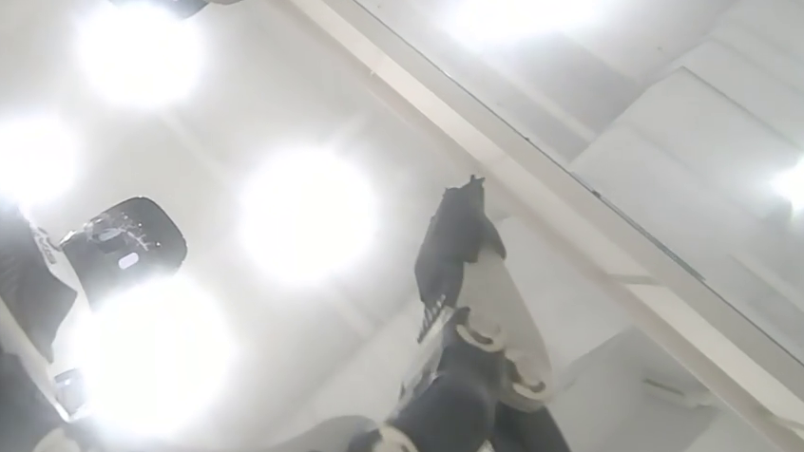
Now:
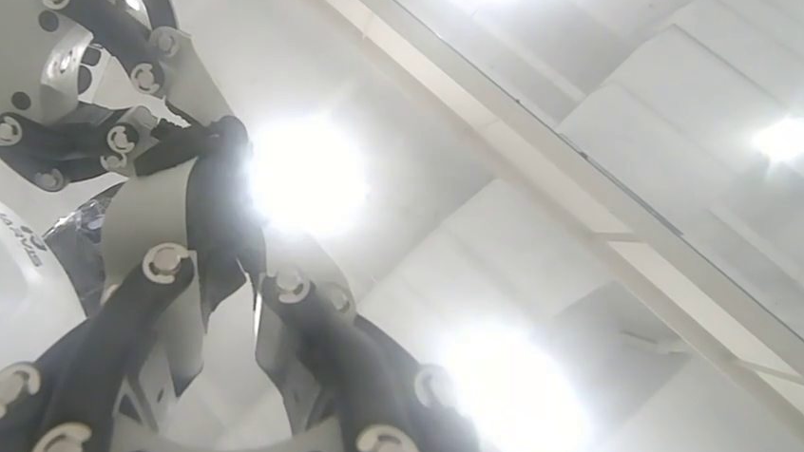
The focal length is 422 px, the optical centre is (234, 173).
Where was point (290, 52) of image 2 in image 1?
[300, 87]
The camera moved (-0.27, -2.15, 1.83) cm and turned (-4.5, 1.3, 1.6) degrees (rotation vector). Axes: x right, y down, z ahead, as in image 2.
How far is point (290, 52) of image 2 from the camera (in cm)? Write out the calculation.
Same point in image 1: (300, 87)
Lens distortion: small
Without the rotation = (300, 87) rotated by (4.5, -1.3, -1.6) degrees = (288, 50)
Shift in x = 288 − 290 = -2 px, too small to triangulate
Depth ≈ 351.8 cm
